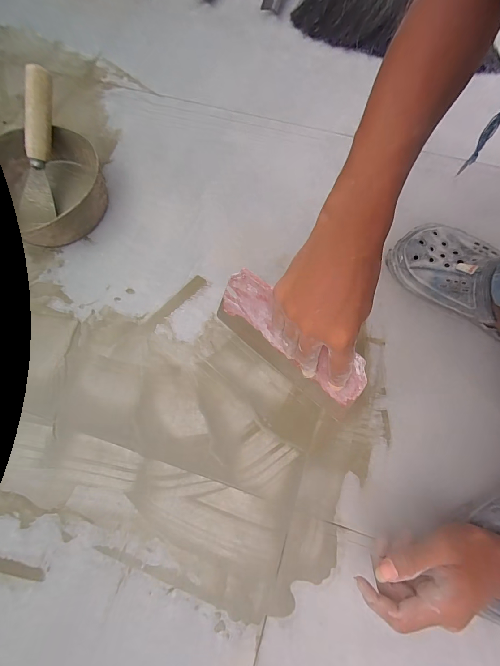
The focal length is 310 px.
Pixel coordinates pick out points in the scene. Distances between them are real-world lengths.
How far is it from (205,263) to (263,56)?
493mm

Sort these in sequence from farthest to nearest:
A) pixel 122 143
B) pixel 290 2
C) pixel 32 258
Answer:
pixel 290 2, pixel 122 143, pixel 32 258

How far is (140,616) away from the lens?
0.342 meters

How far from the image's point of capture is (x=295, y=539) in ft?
1.176

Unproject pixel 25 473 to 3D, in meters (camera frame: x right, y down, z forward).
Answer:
(-0.280, 0.176, 0.389)

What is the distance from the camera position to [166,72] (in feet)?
2.179

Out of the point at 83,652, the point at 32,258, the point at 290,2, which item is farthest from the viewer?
the point at 290,2

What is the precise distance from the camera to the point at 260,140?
552mm

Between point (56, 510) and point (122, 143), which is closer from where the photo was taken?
point (56, 510)

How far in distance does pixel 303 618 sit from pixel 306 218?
51.0 centimetres

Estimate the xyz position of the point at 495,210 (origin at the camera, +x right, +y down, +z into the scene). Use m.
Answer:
(0.418, -0.209, 0.529)

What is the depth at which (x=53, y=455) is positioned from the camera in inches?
15.41

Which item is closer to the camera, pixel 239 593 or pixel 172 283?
pixel 239 593

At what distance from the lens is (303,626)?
0.334 metres

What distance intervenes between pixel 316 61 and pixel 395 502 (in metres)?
0.788

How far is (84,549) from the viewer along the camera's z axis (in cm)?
36.4

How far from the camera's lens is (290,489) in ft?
1.236

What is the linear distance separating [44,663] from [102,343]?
0.358 metres

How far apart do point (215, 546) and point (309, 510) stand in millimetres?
117

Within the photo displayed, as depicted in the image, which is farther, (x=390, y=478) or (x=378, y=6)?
(x=378, y=6)

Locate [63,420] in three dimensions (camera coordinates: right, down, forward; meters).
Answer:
(-0.242, 0.114, 0.404)

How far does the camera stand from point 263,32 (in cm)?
63.2

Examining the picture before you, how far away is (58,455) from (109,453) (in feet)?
0.211
